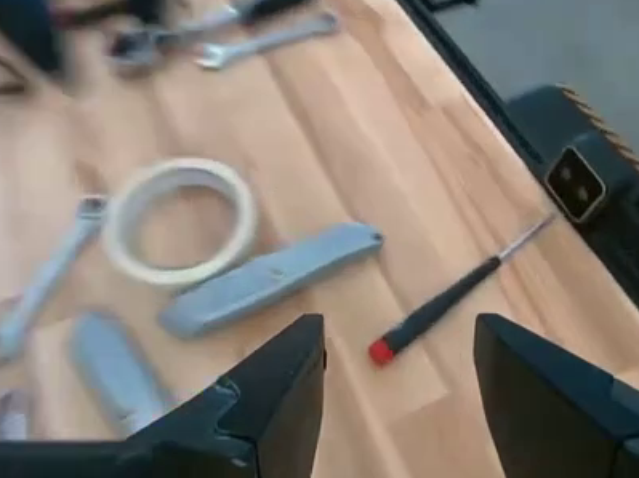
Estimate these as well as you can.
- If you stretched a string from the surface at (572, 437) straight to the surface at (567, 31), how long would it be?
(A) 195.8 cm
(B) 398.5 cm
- A
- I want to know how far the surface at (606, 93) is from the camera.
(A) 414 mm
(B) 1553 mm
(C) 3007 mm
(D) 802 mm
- B
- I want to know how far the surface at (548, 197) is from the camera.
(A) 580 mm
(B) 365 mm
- B
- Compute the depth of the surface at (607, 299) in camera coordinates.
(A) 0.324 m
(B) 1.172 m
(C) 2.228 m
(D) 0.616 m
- A
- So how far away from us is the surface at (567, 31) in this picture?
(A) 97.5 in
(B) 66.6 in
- B
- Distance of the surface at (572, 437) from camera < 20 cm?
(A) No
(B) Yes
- B
